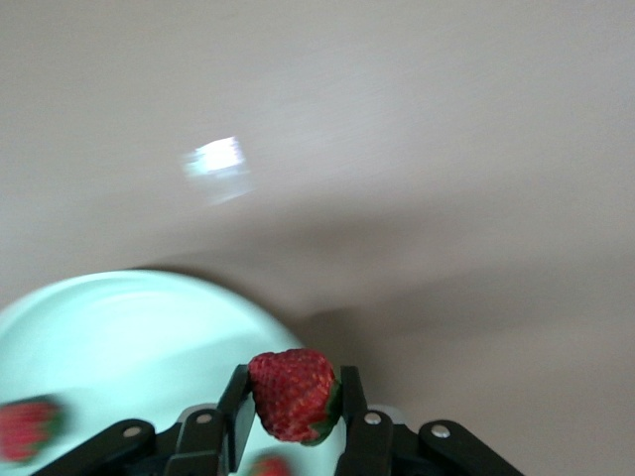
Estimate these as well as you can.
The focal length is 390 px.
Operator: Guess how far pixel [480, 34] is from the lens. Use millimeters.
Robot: 189 mm
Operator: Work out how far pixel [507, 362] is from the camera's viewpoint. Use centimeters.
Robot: 21.6 cm
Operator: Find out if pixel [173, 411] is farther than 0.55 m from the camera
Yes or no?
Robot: No
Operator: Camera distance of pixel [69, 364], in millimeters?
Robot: 215 mm
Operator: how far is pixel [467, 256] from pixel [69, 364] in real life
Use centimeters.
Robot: 22.9 cm
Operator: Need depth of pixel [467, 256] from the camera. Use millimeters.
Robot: 207 mm
